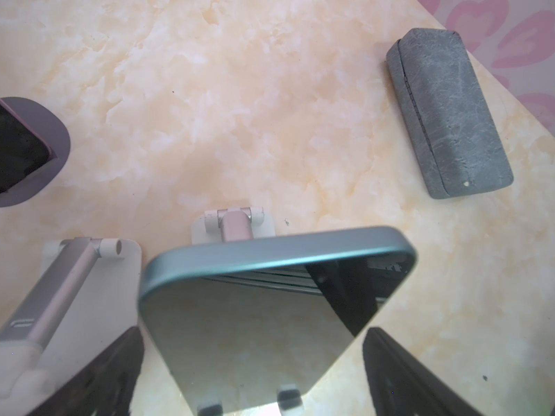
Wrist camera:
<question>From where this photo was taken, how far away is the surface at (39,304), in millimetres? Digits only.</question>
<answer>102</answer>
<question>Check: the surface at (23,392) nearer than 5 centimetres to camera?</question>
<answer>No.</answer>
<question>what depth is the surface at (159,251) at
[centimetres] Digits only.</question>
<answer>17.2</answer>
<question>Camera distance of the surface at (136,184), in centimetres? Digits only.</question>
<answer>17.9</answer>
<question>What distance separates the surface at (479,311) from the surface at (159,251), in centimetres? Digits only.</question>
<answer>28.2</answer>
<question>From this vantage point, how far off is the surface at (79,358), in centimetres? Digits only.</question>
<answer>14.4</answer>
